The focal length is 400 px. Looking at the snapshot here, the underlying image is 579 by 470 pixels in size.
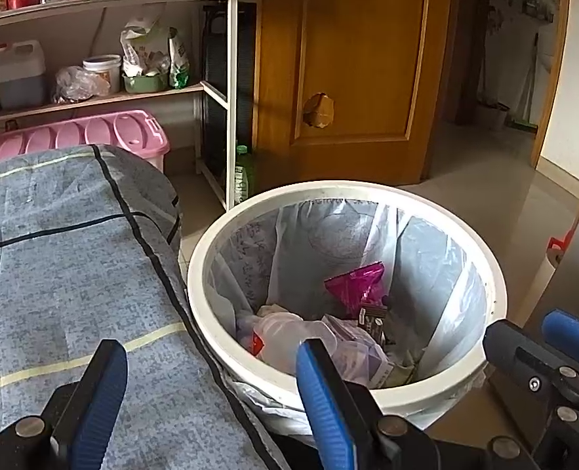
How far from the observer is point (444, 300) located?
1.182 feet

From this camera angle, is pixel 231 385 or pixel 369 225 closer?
pixel 231 385

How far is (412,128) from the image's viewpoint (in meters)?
1.524

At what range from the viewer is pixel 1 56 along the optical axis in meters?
0.905

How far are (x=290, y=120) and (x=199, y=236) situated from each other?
0.484 m

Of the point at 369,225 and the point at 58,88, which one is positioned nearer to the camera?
the point at 369,225

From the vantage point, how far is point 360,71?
51.38 inches

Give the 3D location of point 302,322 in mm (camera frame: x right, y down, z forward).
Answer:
(10, 59, 270)

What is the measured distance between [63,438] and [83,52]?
4.665ft

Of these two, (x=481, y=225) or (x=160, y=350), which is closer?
(x=160, y=350)

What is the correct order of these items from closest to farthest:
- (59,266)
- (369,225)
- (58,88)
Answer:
1. (59,266)
2. (369,225)
3. (58,88)

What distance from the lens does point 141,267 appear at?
0.922 feet

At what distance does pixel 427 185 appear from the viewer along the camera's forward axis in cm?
172.2

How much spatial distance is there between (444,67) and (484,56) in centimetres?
160.7

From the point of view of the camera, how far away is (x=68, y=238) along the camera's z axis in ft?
1.014

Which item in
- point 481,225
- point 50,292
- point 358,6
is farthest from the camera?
point 481,225

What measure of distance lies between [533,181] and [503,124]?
1.051 m

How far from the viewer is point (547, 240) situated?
1.488 m

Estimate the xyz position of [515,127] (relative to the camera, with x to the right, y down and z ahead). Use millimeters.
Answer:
(1938, -886, 2935)

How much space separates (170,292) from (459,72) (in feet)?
9.497

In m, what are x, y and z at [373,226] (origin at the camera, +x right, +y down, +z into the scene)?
(0.084, -0.008, 0.395)

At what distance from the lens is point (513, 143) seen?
8.534ft

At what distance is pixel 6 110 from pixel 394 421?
1360 millimetres
